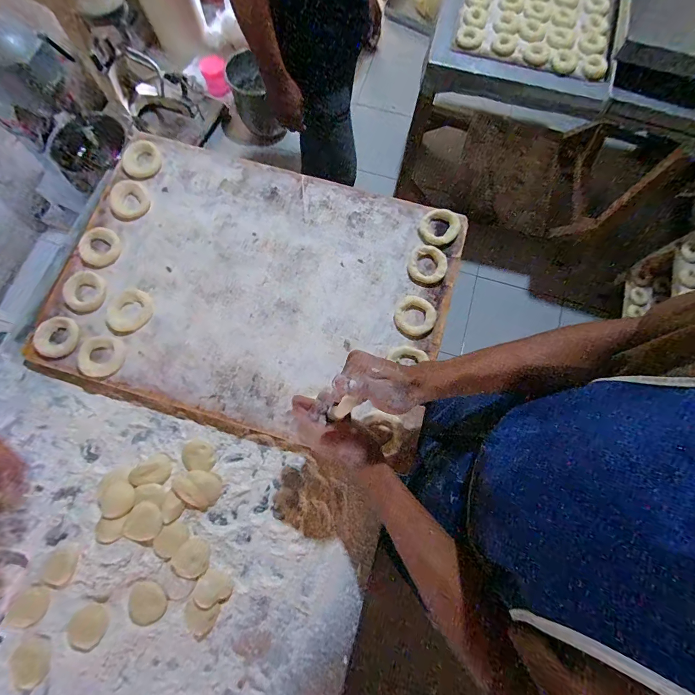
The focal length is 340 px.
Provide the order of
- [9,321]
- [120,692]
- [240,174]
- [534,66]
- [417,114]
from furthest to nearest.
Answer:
[9,321] > [417,114] > [534,66] > [240,174] > [120,692]

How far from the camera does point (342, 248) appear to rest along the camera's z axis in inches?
21.58

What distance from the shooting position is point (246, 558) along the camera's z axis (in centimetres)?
46.3

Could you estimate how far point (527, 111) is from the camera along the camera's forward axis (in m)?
1.015

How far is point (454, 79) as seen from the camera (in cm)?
97.1

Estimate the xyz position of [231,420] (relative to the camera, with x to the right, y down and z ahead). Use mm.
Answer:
(-166, 104, 491)

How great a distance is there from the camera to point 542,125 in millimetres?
1061

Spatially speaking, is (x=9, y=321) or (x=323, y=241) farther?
(x=9, y=321)

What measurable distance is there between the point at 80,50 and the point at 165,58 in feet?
2.054

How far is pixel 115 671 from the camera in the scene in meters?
0.424

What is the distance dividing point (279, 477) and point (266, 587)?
138 millimetres

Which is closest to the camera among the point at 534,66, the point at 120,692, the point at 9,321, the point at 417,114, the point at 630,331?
the point at 630,331

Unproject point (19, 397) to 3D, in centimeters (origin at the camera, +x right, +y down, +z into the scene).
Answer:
(-48.9, 7.5, 50.9)

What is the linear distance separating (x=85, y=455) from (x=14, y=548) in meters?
0.141

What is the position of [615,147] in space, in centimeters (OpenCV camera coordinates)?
(84.3, -62.8, 107.4)

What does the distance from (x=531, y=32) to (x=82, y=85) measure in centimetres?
149.5

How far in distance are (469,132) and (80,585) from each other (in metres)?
1.487

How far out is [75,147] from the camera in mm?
1306

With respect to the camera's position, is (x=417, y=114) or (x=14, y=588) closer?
(x=14, y=588)

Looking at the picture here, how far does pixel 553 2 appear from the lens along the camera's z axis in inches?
38.11

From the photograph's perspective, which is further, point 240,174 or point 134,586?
point 240,174

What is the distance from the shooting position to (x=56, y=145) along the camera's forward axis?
50.07 inches

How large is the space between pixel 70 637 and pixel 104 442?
23.7cm
